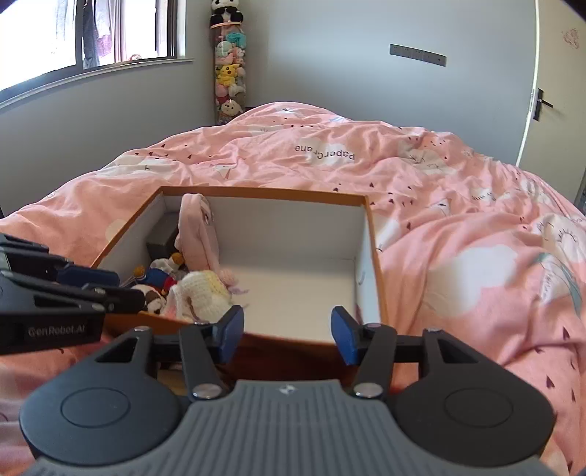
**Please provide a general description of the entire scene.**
The view shows a bed covered with pink patterned bedding in a room with pale grey walls, with a window at the upper left and a door at the right. A brown-edged open box with a white interior sits on the bed and holds several soft toys at its left side, while more plush toys are stacked in a column near the far wall. Black gripper parts are visible along the bottom of the image, and another dark mechanical part extends in from the left.

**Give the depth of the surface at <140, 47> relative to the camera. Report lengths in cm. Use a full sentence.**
The range from the camera to the surface at <140, 47> is 163.3 cm.

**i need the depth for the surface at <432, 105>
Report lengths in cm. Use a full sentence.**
The surface at <432, 105> sits 167.4 cm from the camera.

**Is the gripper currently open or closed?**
The gripper is open, with a wide gap between its two fingers.

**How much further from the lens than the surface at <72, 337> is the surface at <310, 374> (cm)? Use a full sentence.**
Measured from the camera, the surface at <310, 374> sits behind the surface at <72, 337> by 10.8 cm.

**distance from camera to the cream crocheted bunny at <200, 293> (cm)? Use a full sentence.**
The camera sees the cream crocheted bunny at <200, 293> at a depth of 27.4 cm.

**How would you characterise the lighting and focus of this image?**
Bright, even lighting and generally sharp focus.

